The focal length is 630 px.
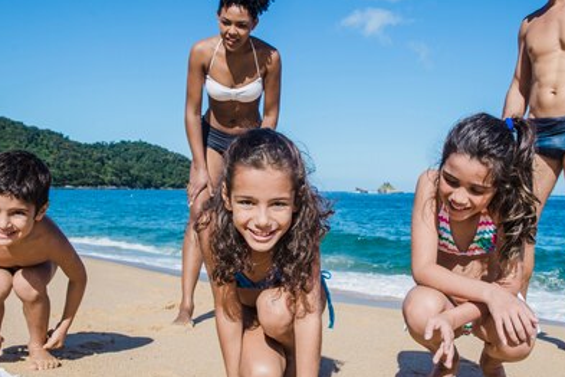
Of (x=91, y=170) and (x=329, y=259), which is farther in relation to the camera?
(x=91, y=170)

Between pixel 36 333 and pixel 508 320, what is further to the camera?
pixel 36 333

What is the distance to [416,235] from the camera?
2.68m

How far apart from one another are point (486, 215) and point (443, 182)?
0.97 feet

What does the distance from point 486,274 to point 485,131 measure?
0.76 metres

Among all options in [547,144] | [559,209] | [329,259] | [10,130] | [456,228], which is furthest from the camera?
[10,130]

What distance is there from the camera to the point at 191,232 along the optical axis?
4.55m

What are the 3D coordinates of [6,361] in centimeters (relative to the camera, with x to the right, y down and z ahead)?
(-137, 86, 319)

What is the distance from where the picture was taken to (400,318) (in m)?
4.92

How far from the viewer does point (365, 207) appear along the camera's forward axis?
39591 mm

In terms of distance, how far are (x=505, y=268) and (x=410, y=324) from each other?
0.50 meters

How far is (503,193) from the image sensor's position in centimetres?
264

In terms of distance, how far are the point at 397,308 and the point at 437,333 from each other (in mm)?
3318

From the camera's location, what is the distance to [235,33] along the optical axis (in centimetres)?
410

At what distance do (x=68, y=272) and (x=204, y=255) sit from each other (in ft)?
2.89

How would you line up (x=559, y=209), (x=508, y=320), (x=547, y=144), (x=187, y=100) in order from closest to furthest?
(x=508, y=320) < (x=547, y=144) < (x=187, y=100) < (x=559, y=209)

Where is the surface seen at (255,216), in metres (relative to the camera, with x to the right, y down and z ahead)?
(-0.10, 0.11, 2.41)

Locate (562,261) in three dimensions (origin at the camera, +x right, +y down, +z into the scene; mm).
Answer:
(5184, 1343, 11371)

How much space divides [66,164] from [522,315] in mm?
77755

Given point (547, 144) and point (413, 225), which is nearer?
point (413, 225)

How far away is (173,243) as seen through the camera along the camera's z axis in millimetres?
14221

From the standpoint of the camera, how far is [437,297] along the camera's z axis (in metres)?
2.68

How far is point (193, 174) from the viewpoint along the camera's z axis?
4.42 metres
